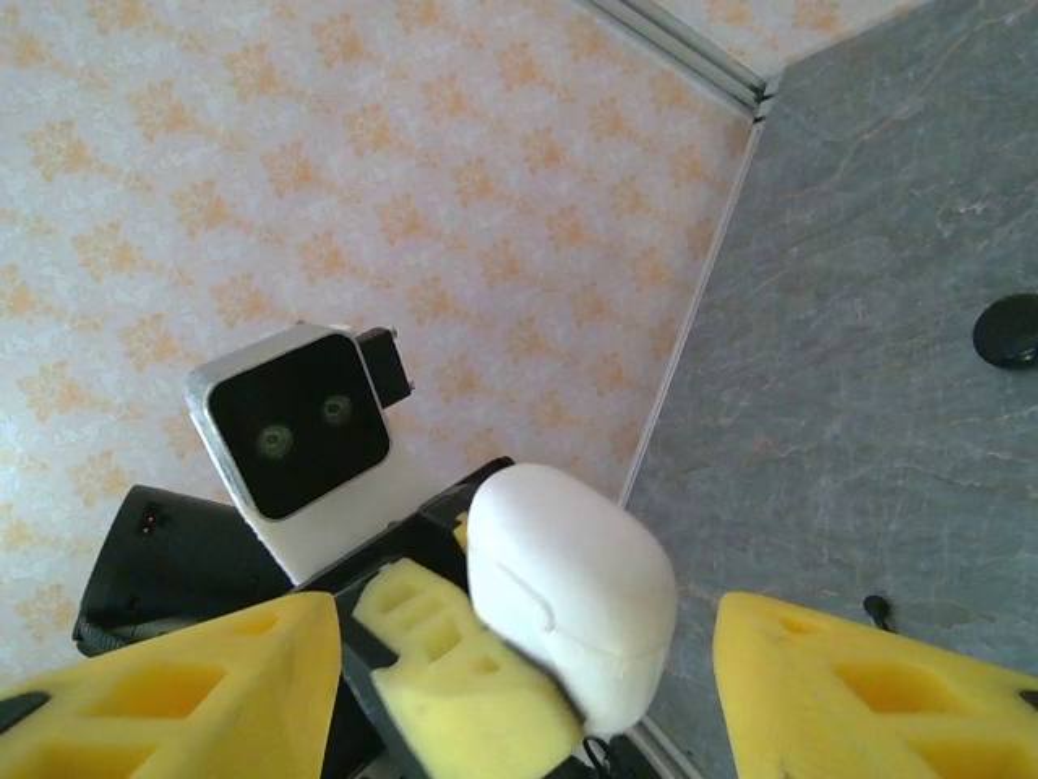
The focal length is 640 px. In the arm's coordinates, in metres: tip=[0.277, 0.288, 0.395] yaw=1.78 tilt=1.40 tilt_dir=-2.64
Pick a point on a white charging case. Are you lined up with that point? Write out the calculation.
White charging case: at (571, 580)
Going straight down, the gripper lands at: (592, 638)
Gap right in the image ≈ 0.001 m
Gap up in the image ≈ 0.008 m
Image right, in the arm's axes = (cos(yaw), sin(yaw)) = (cos(1.78), sin(1.78)) = (-0.208, 0.978)
Image up, in the arm's axes = (-sin(yaw), cos(yaw)) = (-0.978, -0.208)
Move = gap right × image right + gap up × image up = 0.001 × (-0.208, 0.978) + 0.008 × (-0.978, -0.208) = (-0.008, -0.001) m
Goal = tip + move = (0.277, 0.288) + (-0.008, -0.001) = (0.269, 0.287) m
Distance to move = √((-0.008)² + (-0.001)²) = 0.008 m
Lined up (within 0.02 m)? 0.008 < 0.02, so yes
